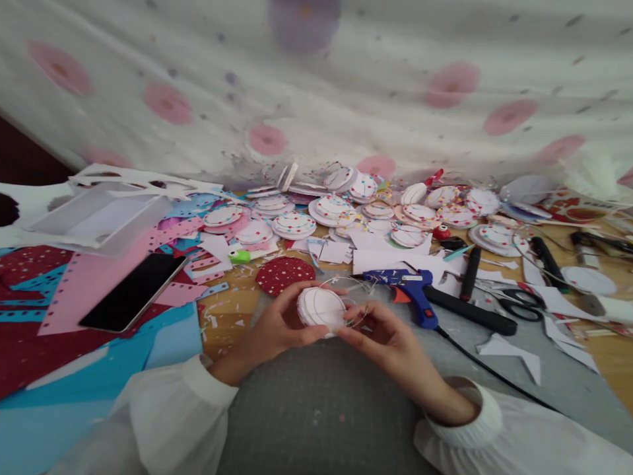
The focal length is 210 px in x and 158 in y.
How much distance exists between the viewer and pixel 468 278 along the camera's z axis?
0.341m

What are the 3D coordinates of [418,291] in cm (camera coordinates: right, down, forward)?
(14.8, 10.3, 30.4)

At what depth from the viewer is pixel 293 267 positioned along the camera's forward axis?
363 mm

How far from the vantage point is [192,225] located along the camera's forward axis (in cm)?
42.6

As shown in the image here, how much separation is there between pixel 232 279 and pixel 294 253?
4.83 inches

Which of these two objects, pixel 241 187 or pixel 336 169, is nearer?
pixel 336 169

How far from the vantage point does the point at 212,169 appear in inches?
19.29

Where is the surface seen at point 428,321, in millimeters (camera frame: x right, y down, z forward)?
(151, 150, 283)

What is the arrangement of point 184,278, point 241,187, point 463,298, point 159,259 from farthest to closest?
point 159,259, point 241,187, point 184,278, point 463,298

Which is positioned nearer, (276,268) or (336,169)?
(276,268)

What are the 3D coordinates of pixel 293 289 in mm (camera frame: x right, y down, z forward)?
(-30, 87, 267)

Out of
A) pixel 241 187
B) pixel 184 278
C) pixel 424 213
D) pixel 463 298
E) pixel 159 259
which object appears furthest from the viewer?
pixel 159 259

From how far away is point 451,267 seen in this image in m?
0.361

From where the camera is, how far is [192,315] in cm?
31.2

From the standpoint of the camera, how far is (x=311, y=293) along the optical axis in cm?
25.4

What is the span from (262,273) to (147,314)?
0.181 meters

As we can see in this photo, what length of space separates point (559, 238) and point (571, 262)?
0.071 metres

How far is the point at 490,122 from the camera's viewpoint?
39.1 centimetres

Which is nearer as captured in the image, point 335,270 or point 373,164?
point 335,270

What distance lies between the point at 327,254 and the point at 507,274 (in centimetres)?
31.8

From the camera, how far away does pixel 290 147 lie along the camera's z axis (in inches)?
17.24

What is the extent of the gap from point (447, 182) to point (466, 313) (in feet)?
1.290

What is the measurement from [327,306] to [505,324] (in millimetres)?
250
